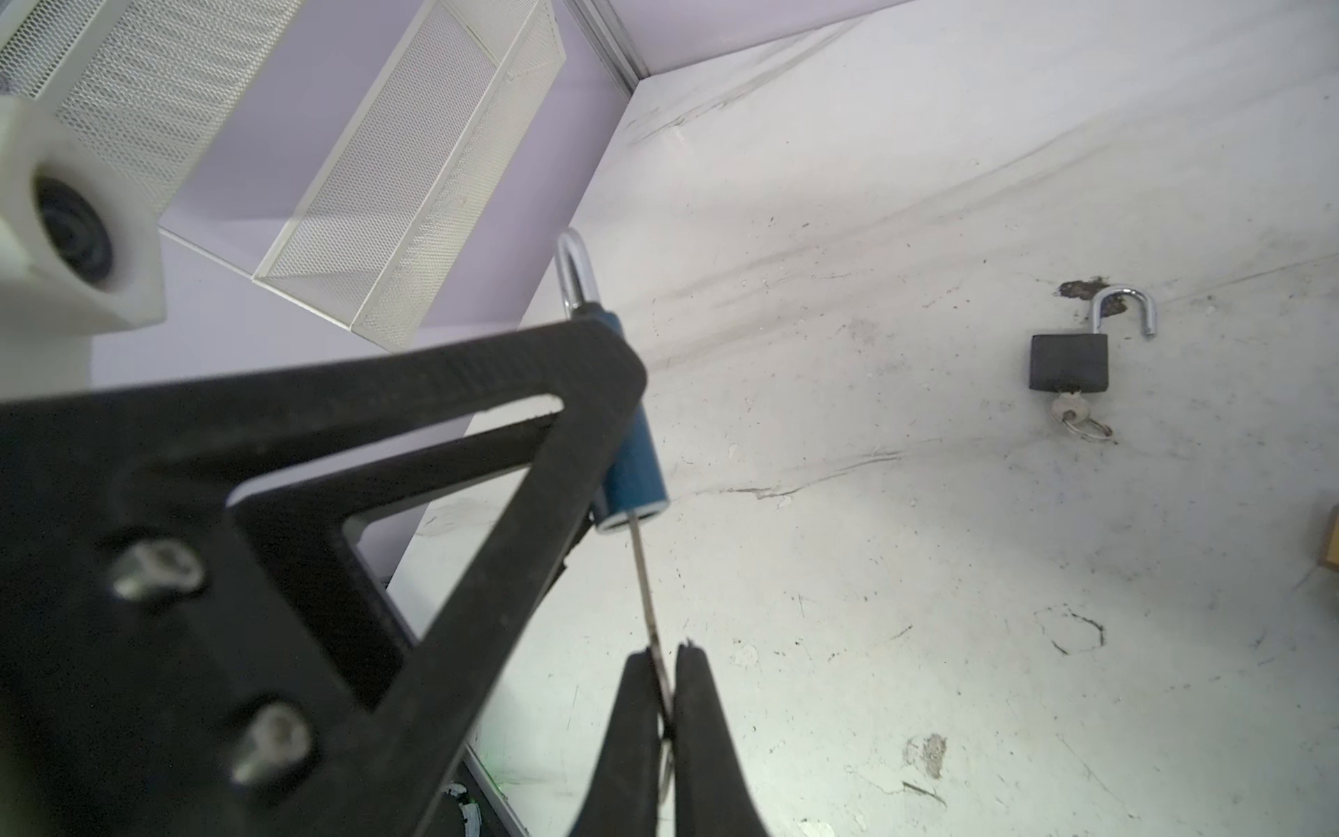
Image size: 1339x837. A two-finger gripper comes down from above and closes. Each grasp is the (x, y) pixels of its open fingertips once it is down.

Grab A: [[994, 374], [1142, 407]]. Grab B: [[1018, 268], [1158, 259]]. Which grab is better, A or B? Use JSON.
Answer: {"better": "A", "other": "misses"}

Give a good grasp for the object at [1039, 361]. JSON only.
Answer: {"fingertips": [[1006, 353], [1137, 363]]}

